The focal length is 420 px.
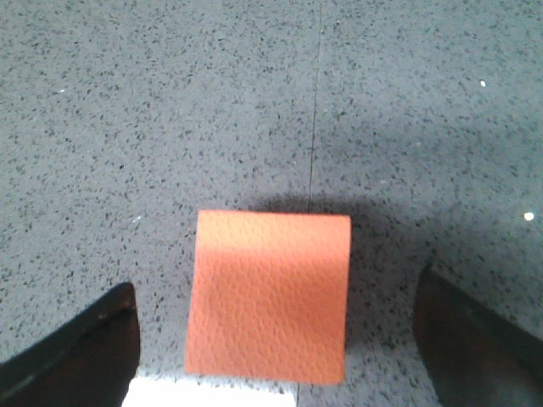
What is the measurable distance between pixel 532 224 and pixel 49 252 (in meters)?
0.255

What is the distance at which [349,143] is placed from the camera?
0.756 ft

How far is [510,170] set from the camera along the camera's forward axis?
21.9 cm

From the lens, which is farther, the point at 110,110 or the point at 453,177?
the point at 110,110

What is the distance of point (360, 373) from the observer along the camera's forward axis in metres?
0.204

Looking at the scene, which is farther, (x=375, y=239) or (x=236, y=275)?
(x=375, y=239)

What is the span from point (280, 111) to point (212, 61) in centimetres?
5.3

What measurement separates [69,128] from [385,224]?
0.190m

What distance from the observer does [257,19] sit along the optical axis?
254 mm

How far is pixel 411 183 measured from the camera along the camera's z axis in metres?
0.222

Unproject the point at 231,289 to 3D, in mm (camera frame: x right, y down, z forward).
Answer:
(-14, 36, 157)

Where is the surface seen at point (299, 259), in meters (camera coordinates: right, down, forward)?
(0.012, 0.025, 0.157)

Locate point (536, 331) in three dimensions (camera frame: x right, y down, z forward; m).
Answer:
(0.128, 0.066, 0.200)

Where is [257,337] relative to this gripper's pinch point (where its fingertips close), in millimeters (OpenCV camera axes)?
(-7, 20, 37)

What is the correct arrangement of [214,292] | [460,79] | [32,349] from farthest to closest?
[460,79] → [214,292] → [32,349]

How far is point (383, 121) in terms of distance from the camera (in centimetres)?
23.1

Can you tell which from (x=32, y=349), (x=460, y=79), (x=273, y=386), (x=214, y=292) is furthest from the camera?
(x=460, y=79)

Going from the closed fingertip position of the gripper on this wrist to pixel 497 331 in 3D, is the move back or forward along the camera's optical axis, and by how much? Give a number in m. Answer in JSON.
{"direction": "back", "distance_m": 0.035}

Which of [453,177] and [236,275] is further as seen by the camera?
[453,177]

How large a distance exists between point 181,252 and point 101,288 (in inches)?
1.84

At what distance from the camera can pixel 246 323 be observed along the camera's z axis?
0.507 ft

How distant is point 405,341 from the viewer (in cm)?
20.5

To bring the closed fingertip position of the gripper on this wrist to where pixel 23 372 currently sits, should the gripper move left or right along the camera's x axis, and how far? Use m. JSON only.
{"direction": "left", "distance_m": 0.045}

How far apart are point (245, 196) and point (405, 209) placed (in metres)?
0.085

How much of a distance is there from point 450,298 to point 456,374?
0.016 metres

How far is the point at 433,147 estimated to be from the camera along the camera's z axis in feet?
0.739

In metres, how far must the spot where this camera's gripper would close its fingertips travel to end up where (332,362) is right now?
0.047
